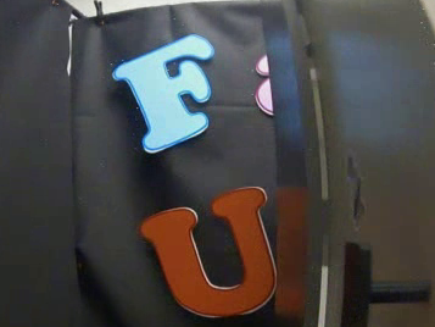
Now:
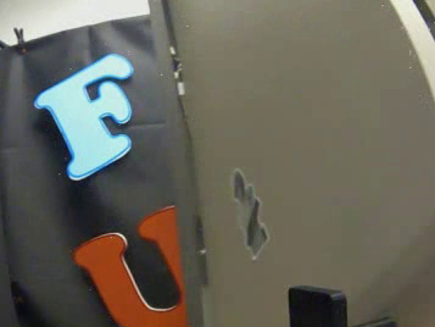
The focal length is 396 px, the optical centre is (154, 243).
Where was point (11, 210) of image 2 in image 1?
[79, 178]
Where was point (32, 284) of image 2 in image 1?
[94, 252]
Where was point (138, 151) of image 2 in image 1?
[214, 131]
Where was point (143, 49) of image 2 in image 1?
[225, 33]
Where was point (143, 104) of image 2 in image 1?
[222, 85]
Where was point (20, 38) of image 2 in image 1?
[99, 10]
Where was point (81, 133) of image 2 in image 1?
[158, 108]
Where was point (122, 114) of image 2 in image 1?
[201, 93]
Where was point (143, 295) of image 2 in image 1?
[206, 272]
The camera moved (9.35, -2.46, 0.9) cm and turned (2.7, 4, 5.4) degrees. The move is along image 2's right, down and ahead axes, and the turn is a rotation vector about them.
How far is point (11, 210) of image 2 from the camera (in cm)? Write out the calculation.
Match in image 1: (79, 178)
Lens distortion: too large to triangulate
Depth by eye ~ 97.1 cm
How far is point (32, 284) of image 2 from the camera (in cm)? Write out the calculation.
Match in image 1: (94, 252)
Lens distortion: too large to triangulate
Depth by eye ~ 97.9 cm
